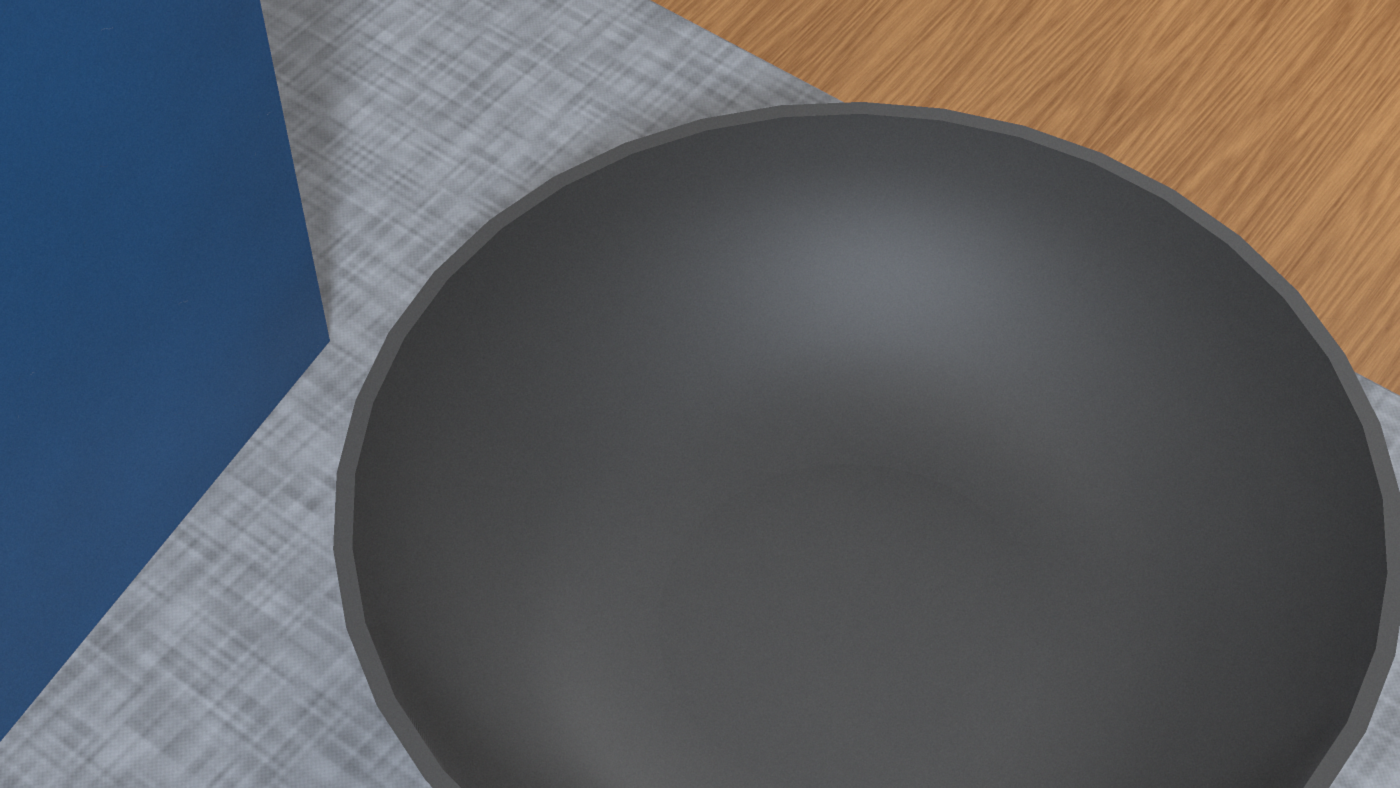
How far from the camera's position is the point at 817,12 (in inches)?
70.53

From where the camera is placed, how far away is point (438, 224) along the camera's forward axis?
1.562ft

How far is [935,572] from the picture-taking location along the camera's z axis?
42.1cm

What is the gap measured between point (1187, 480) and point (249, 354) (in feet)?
0.554

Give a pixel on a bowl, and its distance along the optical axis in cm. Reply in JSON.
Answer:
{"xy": [866, 478], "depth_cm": 43.3}

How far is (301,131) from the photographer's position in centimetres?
49.2

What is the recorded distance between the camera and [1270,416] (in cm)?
41.0

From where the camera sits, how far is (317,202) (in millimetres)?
480

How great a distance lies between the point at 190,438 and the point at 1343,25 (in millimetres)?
1498

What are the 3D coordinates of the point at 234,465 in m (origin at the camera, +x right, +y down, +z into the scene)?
(-0.086, 0.013, 0.440)

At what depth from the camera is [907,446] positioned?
43.7 cm

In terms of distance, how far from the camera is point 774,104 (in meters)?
0.496

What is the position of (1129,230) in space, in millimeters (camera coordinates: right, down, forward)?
(77, -29, 426)

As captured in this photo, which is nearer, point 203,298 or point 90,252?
point 90,252

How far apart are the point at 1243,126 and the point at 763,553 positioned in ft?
4.486

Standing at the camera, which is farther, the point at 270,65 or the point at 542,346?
the point at 542,346

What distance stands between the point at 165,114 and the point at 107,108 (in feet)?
0.052

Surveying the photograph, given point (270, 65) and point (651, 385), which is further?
point (651, 385)
